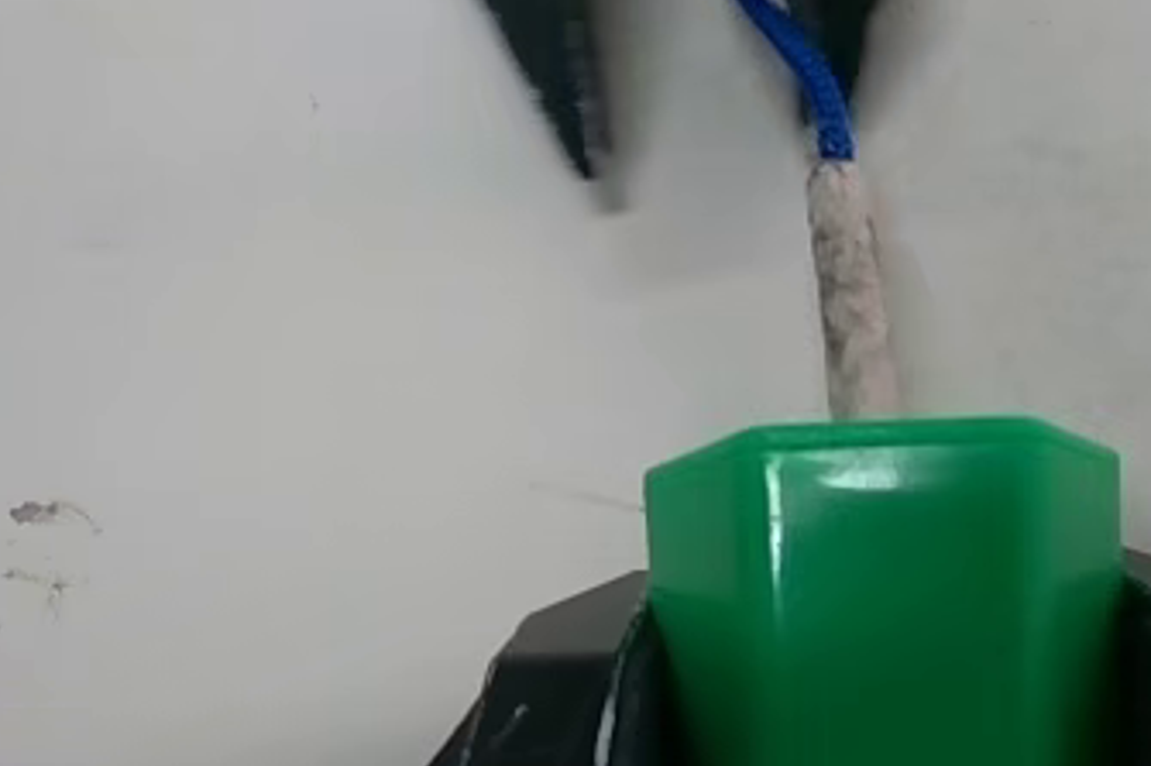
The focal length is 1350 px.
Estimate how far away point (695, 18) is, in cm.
11.4
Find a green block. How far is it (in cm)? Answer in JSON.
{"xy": [881, 599], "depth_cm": 7.7}
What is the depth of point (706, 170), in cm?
11.2
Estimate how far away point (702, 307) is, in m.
0.11
